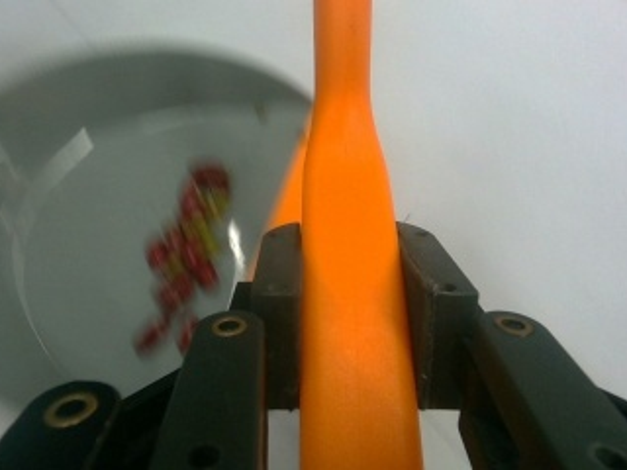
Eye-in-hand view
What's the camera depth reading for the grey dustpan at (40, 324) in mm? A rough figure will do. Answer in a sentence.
The grey dustpan at (40, 324) is at a depth of 175 mm.

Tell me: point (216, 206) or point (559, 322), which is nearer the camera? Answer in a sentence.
Between point (216, 206) and point (559, 322), the lens is nearest to point (559, 322).

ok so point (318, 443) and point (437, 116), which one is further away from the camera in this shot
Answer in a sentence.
Of the two, point (318, 443) and point (437, 116), the farther is point (437, 116).

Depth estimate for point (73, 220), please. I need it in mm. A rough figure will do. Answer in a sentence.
Point (73, 220) sits 202 mm from the camera.

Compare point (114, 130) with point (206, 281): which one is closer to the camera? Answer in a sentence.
Comparing how far point (114, 130) and point (206, 281) are from the camera, the nearer is point (206, 281).

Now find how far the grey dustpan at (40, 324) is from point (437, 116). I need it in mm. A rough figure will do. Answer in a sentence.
Measured point to point, point (437, 116) and the grey dustpan at (40, 324) are 216 mm apart.

